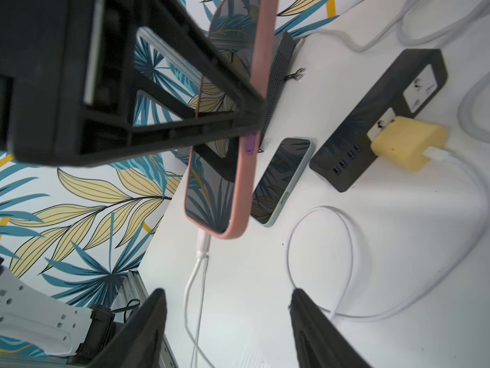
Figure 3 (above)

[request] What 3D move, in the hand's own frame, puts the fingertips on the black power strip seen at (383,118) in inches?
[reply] Right by 6.4 in, up by 1.8 in, forward by 6.3 in
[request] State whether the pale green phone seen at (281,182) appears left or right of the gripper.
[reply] Right
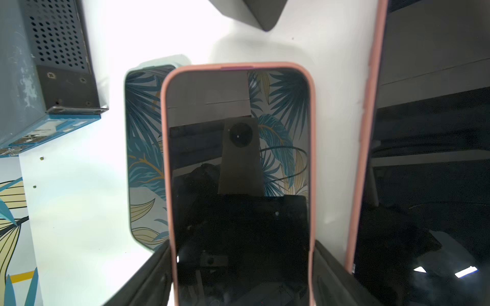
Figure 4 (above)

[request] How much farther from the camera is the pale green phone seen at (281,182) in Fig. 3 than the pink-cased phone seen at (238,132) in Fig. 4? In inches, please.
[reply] 9.8 in
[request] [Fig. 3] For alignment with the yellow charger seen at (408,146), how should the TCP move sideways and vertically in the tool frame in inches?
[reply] Right by 6.8 in, up by 1.1 in
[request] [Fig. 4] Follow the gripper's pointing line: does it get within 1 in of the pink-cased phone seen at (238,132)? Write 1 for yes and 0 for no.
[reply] 0
